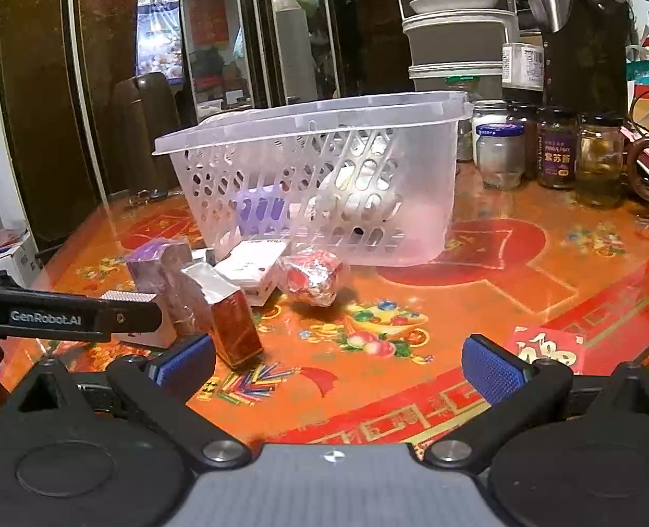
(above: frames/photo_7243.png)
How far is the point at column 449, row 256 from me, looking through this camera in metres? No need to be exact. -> 0.32
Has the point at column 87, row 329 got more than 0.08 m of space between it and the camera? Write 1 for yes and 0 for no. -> 1
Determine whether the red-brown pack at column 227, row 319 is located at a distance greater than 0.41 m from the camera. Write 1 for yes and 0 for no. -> 0
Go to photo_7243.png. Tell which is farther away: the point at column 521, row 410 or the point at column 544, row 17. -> point at column 544, row 17
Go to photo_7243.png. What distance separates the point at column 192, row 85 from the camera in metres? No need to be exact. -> 1.14
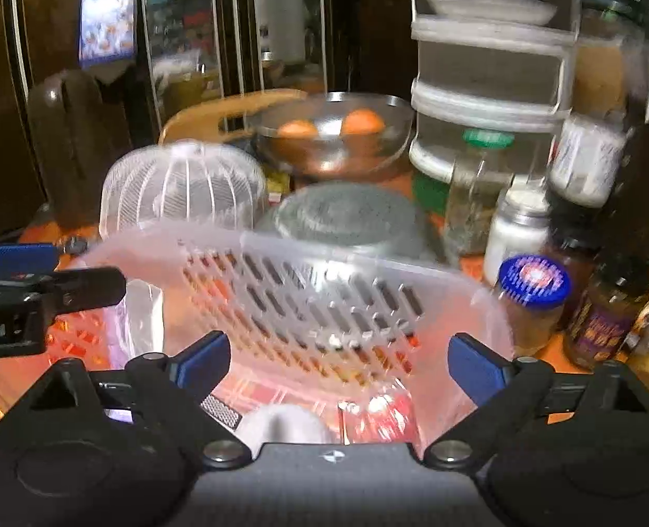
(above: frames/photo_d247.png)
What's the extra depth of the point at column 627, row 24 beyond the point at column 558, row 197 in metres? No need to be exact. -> 0.19
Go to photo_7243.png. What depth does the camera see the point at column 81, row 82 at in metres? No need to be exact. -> 0.99
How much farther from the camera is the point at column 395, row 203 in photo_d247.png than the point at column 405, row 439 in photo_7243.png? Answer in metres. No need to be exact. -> 0.25
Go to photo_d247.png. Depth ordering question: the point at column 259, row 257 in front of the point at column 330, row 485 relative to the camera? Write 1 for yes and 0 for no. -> 0
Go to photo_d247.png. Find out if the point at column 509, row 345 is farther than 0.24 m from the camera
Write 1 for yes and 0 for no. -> 0
